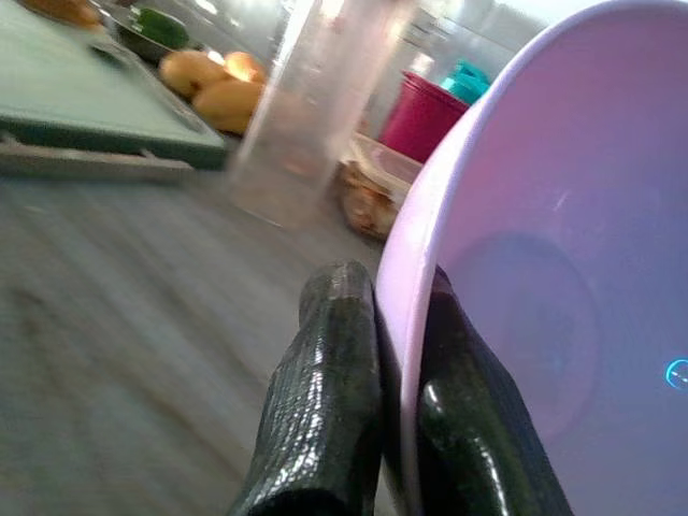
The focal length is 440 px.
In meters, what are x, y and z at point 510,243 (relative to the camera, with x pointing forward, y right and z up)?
(0.129, 0.050, 0.002)

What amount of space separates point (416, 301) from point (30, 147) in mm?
285

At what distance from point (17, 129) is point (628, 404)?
34.5cm

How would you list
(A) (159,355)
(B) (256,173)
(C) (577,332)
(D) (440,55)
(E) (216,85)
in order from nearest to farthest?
1. (C) (577,332)
2. (A) (159,355)
3. (B) (256,173)
4. (E) (216,85)
5. (D) (440,55)

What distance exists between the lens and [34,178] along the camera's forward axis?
258mm

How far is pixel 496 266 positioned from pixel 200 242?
212 mm

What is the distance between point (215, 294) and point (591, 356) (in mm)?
190

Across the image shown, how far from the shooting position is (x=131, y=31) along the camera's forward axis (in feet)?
1.835

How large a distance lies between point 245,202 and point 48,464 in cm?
24.4

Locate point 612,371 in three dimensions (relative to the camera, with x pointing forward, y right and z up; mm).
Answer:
(143, 90, -40)

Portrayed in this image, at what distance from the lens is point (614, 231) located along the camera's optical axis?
0.137 meters

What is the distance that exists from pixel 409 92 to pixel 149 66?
34.7cm

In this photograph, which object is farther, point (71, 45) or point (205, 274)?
point (71, 45)

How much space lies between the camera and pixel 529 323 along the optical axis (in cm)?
13.4

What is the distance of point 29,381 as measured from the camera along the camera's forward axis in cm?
15.8

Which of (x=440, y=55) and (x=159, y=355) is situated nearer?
(x=159, y=355)

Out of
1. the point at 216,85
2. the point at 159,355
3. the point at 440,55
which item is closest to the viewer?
the point at 159,355

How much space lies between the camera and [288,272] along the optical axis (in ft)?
1.019

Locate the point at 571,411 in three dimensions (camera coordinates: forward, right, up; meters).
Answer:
(0.139, 0.074, -0.052)

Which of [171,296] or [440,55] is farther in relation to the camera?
[440,55]

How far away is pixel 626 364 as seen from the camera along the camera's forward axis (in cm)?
14.4

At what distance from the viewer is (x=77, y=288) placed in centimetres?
20.5

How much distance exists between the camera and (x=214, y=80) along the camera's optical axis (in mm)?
488
